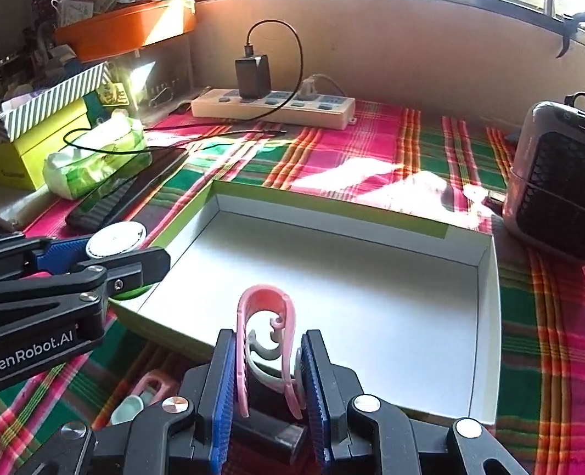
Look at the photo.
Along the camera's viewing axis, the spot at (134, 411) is 0.150 meters out.
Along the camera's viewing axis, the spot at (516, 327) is 0.202 meters out.
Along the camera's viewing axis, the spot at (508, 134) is 0.439 meters out.
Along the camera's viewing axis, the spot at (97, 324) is 0.096 meters out.
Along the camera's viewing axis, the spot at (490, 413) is 0.129 meters out.
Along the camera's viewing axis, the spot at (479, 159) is 0.386 meters out.
